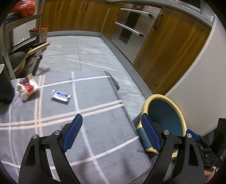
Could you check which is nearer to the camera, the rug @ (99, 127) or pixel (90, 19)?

the rug @ (99, 127)

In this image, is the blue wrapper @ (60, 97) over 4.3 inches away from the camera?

yes

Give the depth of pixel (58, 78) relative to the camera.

10.4 inches

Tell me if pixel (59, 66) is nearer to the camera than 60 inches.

yes

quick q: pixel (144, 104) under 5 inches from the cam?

no

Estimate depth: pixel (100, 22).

44.2 inches

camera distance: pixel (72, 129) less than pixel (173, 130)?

yes

